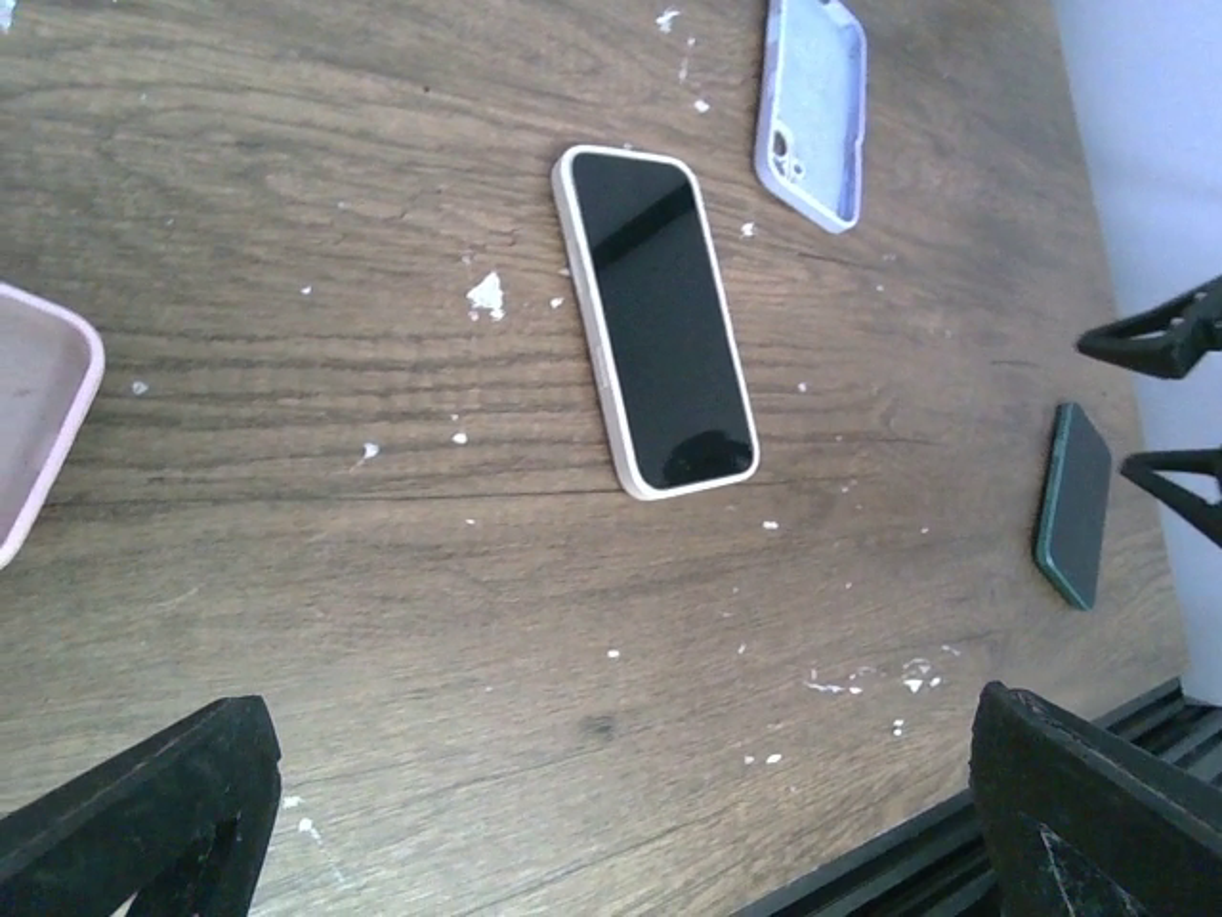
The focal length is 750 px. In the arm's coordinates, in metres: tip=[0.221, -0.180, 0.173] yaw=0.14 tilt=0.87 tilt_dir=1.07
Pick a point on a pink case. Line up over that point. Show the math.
Pink case: at (37, 411)
Spot straight below the gripper: (310, 681)
Gap right in the image ~ -0.077 m
Gap up in the image ~ 0.072 m
Image right, in the arm's axes = (cos(yaw), sin(yaw)) = (cos(0.14), sin(0.14)) = (0.990, 0.140)
Image up, in the arm's axes = (-sin(yaw), cos(yaw)) = (-0.140, 0.990)
Move = gap right * image right + gap up * image up = -0.077 * (0.990, 0.140) + 0.072 * (-0.140, 0.990) = (-0.086, 0.060) m
Goal = tip + move = (0.221, -0.180) + (-0.086, 0.060) = (0.135, -0.120) m
Length of the move = sqrt((-0.086)**2 + 0.060**2) = 0.105 m
Lined up before moving (within 0.02 m)? 0.105 >= 0.02, so no
